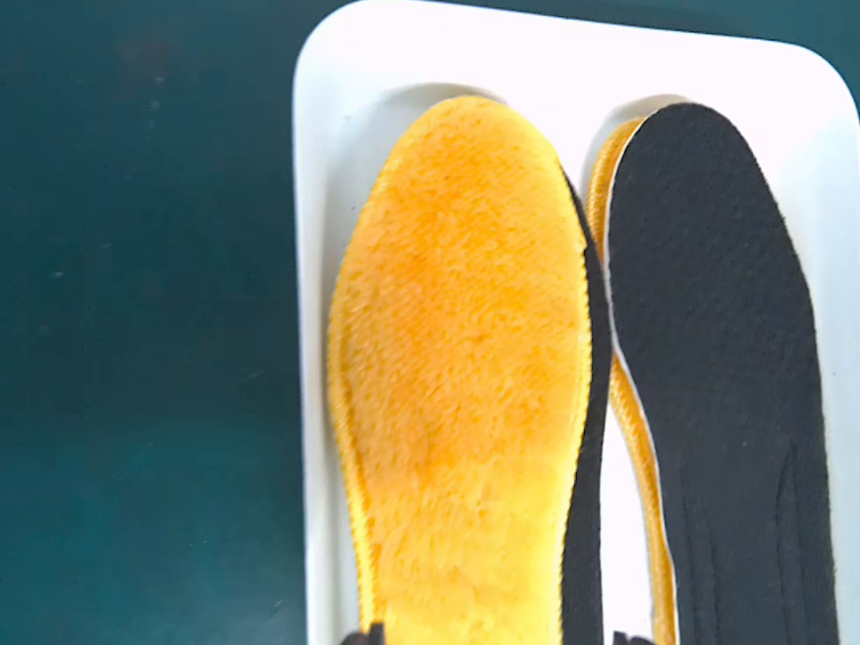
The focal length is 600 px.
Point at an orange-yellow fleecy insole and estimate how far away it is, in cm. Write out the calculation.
Location: (460, 340)
Edge pixels: (346, 490), (571, 490)
Apparent size = 571 − 346 = 225 px
Real size ≈ 6.5 cm
Distance = focal length × real size ÷ apparent size = 600 × 6.5 ÷ 225 = 17.3 cm
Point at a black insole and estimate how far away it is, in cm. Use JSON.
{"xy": [703, 270], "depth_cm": 20.5}
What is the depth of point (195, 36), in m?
0.188
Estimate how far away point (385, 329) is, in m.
0.170
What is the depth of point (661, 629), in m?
0.196
